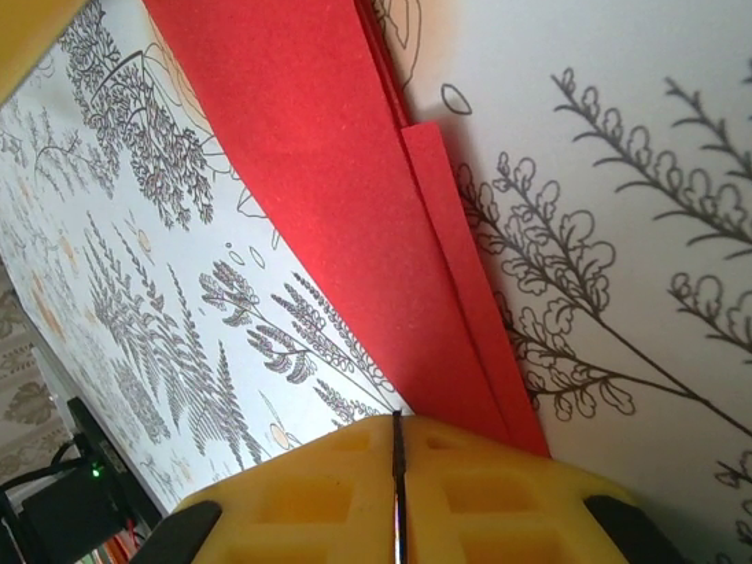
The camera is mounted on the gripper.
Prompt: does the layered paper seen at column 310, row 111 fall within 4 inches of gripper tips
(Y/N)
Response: Y

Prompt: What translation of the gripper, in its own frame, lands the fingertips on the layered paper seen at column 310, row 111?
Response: left 0.5 inches, up 2.2 inches and forward 0.3 inches

